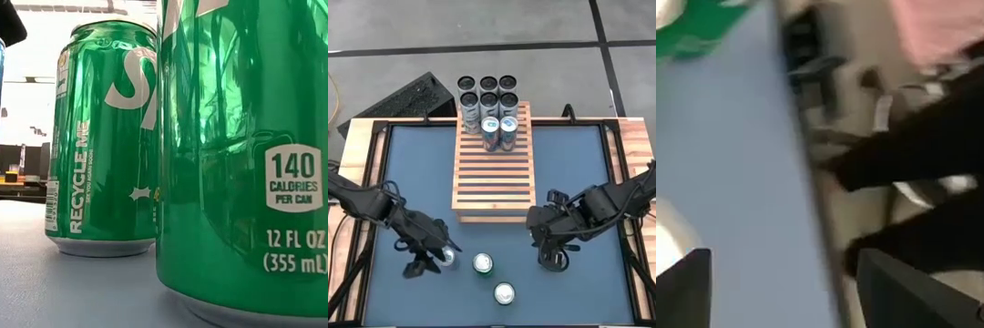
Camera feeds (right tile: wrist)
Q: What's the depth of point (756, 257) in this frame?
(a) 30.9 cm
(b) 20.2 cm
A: a
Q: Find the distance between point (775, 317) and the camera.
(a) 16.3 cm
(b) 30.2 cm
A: b
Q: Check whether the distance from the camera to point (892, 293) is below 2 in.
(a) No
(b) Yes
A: a
